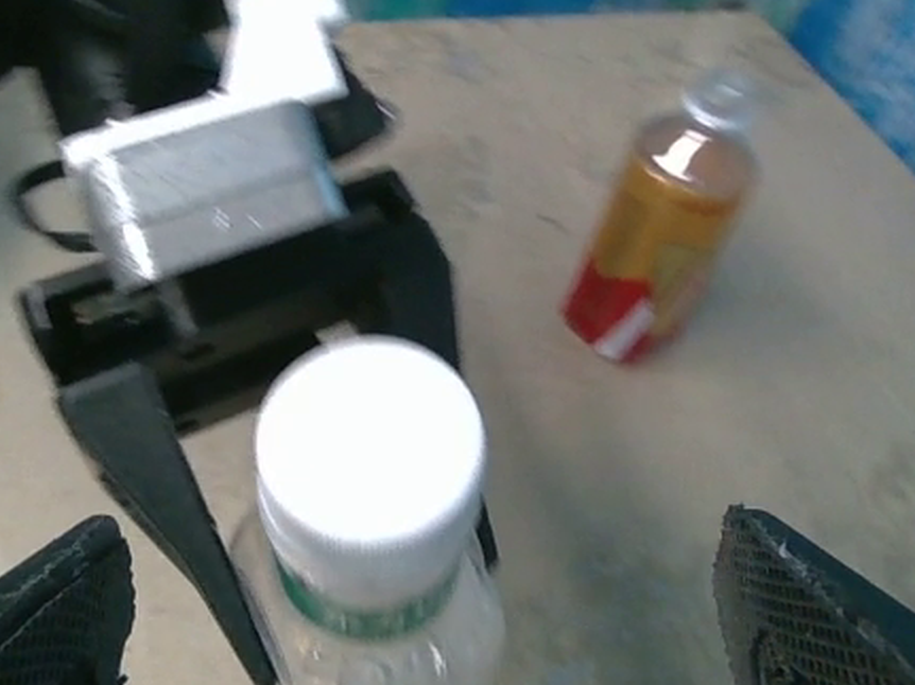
(1) Scanning upward from the bottom edge of the image, which of the white cap located at x=372, y=446 or the orange-amber bottle located at x=688, y=181 do you hit first?
Solution: the white cap
(2) Tallying items from right to left across the image, does the orange-amber bottle located at x=688, y=181 get tallied before the white cap located at x=372, y=446?
Solution: yes
(3) If an ultrasonic sensor beside the lens pinged both, which echo would return last: the orange-amber bottle located at x=688, y=181 or the white cap located at x=372, y=446?
Solution: the orange-amber bottle
(4) If this photo were mirrored left-to-right, would the white cap located at x=372, y=446 appear on the right or left of the orange-amber bottle located at x=688, y=181?
Solution: right
